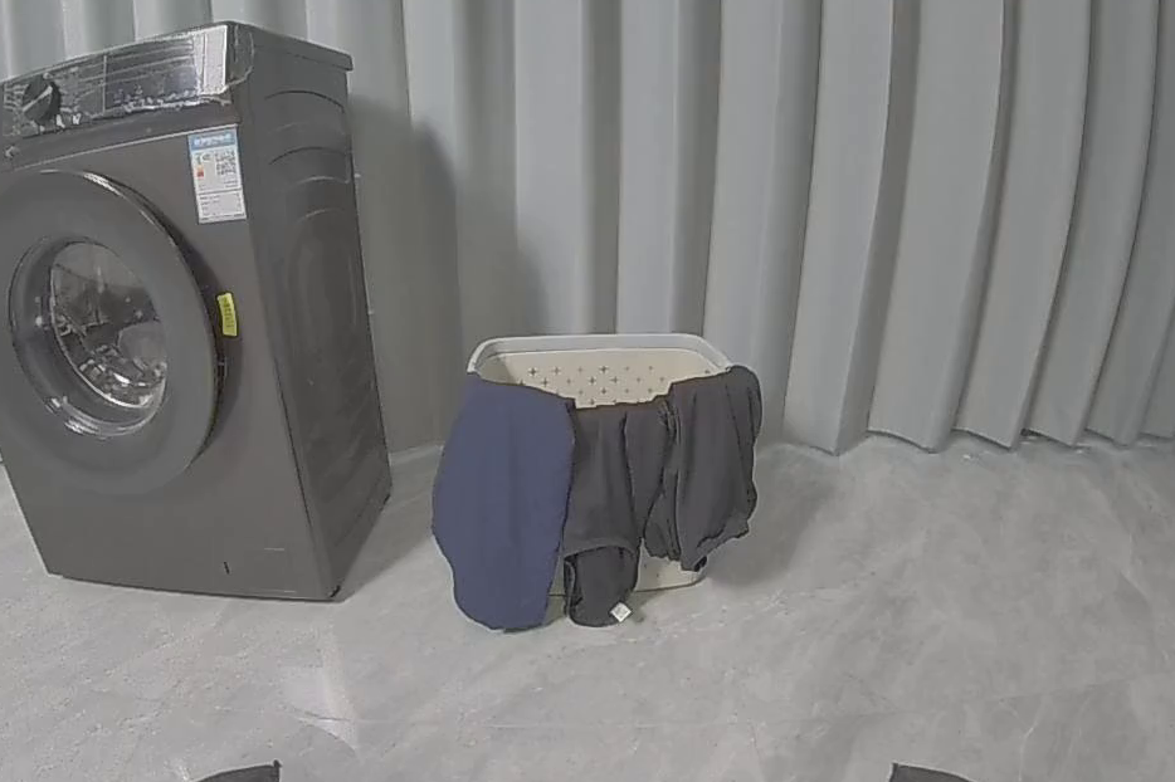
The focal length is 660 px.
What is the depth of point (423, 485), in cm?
135.2
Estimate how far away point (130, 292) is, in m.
0.888
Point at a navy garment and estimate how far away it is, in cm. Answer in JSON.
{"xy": [503, 477], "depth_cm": 86.6}
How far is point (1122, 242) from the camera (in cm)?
118.8
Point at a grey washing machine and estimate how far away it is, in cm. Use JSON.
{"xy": [151, 248], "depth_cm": 70.7}
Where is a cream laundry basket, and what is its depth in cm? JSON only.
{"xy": [595, 368], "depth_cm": 110.5}
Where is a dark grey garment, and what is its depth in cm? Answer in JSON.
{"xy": [620, 443], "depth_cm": 86.7}
